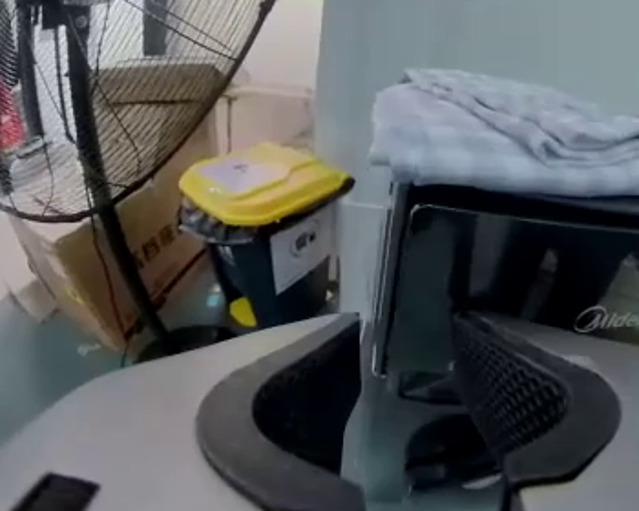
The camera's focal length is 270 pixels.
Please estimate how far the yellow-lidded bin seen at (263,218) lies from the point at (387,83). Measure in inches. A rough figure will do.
20 inches
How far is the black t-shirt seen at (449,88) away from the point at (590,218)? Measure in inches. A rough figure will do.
This image doesn't seem to have a black t-shirt in it.
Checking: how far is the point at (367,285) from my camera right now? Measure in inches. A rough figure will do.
38 inches
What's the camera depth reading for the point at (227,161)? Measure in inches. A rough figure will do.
32 inches
